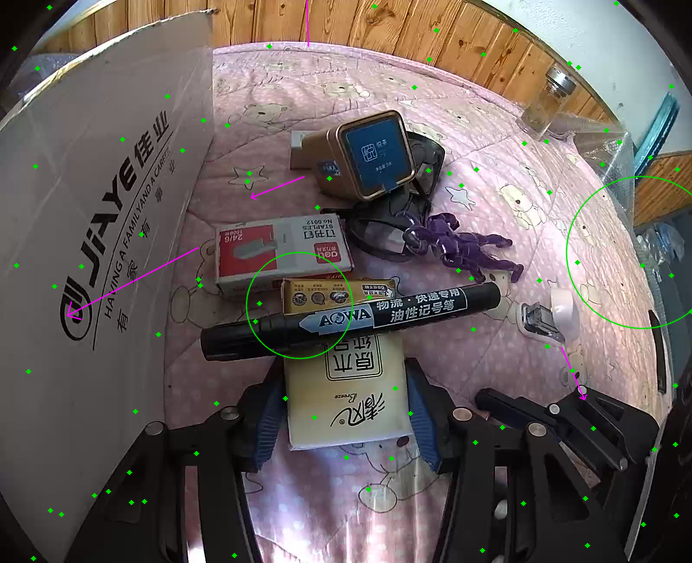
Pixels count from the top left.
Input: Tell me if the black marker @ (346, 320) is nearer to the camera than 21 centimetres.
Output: Yes
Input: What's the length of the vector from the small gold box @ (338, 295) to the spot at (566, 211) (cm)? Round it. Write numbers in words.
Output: Thirty-eight centimetres
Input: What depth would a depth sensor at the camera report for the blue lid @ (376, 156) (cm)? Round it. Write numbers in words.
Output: Fourteen centimetres
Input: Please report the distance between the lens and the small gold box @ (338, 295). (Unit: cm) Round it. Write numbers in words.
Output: Twelve centimetres
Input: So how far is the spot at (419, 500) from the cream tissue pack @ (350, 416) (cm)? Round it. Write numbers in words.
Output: Seven centimetres
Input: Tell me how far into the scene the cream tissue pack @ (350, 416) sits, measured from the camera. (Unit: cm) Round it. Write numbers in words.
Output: Ten centimetres
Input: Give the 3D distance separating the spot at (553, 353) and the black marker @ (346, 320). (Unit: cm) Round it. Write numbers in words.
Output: Eighteen centimetres
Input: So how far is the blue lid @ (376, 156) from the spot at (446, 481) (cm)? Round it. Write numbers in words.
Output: Nineteen centimetres
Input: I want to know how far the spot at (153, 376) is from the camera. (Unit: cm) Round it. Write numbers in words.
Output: Ten centimetres
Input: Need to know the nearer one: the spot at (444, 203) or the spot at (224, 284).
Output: The spot at (224, 284)
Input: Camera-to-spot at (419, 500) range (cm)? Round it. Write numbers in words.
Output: Eleven centimetres
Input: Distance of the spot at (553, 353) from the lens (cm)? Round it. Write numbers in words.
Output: Sixteen centimetres
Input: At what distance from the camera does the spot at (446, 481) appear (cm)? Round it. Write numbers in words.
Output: Eleven centimetres
